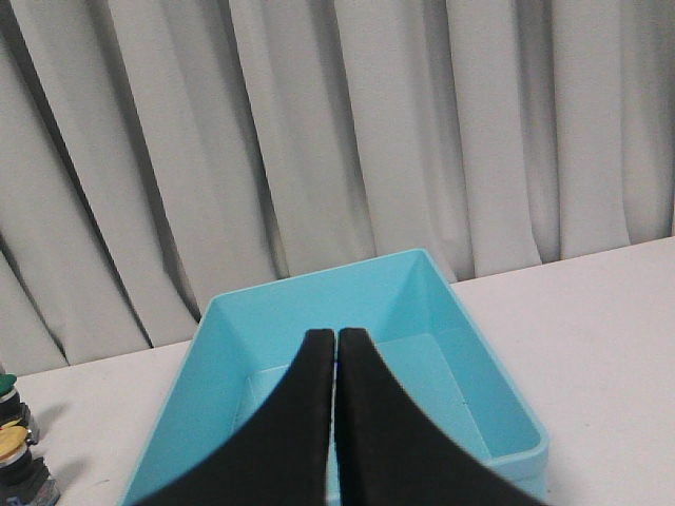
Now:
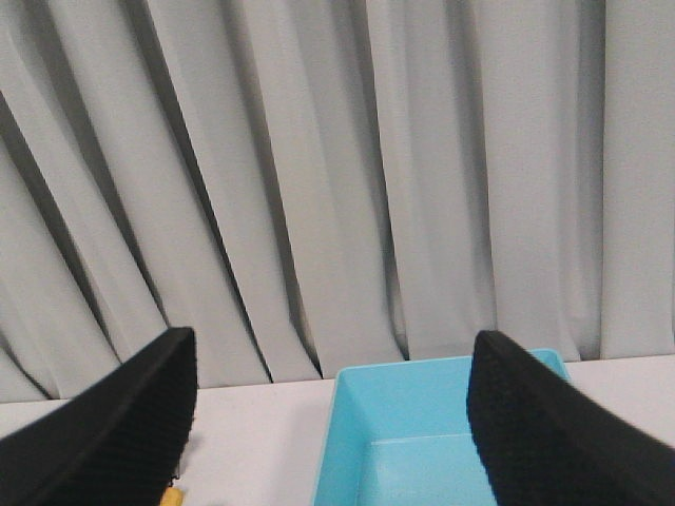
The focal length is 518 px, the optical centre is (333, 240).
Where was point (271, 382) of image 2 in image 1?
[150, 346]
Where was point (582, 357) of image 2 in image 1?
[459, 278]
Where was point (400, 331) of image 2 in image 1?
[283, 273]
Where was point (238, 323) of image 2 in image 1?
[107, 280]
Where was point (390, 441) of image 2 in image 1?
[274, 370]
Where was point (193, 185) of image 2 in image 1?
[44, 123]
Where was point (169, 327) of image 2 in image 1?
[27, 296]
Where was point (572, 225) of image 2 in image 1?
[433, 140]
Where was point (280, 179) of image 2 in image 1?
[137, 105]
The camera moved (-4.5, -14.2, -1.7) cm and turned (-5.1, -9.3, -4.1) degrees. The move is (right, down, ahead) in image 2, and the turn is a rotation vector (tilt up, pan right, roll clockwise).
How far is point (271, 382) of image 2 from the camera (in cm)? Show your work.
In image 1: (150, 346)
Lens distortion: small
Corrected for the turn = (150, 346) rotated by (5.1, 9.3, 4.1) degrees = (237, 286)
Shift in y = 286 - 382 = -96 px
Pixels from centre = 286 - 240 = 46 px
Depth = (focal length · move down - pixels from centre · move ahead) / shift = (518 · (-14.2) - 46 · (-1.7)) / (-96) = (-7355.6 - (-78.2)) / (-96) = -7277.4 / (-96) = 75.8 cm
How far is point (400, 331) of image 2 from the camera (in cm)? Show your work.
In image 1: (283, 273)
Lens distortion: small
Corrected for the turn = (283, 273) rotated by (5.1, 9.3, 4.1) degrees = (367, 226)
Shift in y = 226 - 331 = -105 px
Pixels from centre = 226 - 240 = -14 px
Depth = (focal length · move down - pixels from centre · move ahead) / shift = (518 · (-14.2) - (-14) · (-1.7)) / (-105) = (-7355.6 - 23.8) / (-105) = -7379.4 / (-105) = 70.3 cm
